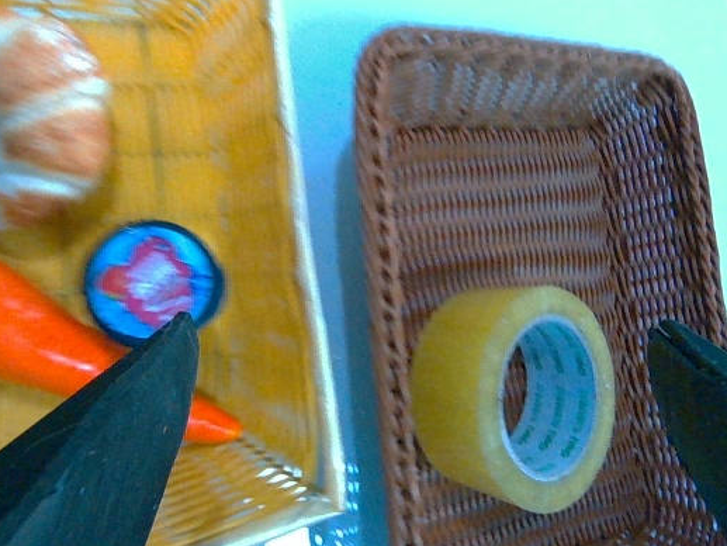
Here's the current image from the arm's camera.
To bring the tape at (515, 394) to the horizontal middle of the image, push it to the left.
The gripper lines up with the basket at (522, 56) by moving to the right.
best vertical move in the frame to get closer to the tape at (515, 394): down
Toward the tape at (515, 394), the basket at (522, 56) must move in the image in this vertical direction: down.
